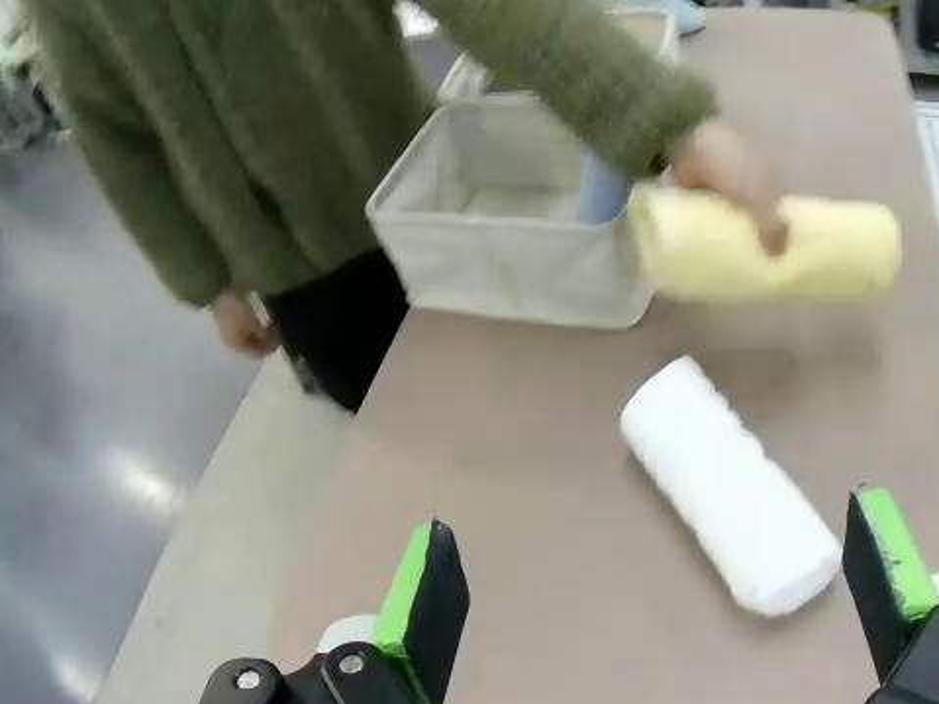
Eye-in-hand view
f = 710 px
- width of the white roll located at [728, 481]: 8.2 centimeters
